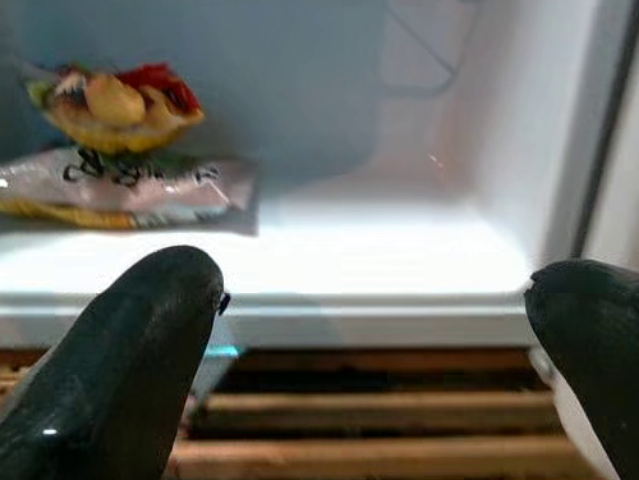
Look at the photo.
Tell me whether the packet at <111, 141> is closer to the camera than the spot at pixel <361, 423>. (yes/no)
no
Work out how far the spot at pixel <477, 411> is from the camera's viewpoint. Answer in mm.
255 millimeters
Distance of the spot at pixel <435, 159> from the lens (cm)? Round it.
44 centimeters
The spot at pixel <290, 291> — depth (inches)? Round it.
11 inches
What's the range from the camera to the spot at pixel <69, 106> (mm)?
295 millimeters
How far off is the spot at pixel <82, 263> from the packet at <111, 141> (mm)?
74 millimeters
